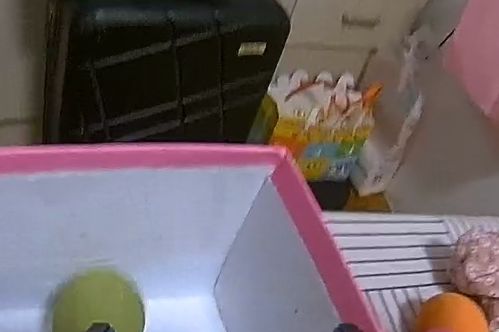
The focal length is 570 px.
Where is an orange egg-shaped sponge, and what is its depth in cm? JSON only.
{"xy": [451, 311], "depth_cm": 29.9}
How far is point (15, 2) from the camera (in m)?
0.851
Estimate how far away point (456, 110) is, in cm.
110.3
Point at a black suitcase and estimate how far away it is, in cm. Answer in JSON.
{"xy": [133, 67], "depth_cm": 76.9}
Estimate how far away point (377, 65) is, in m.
1.227
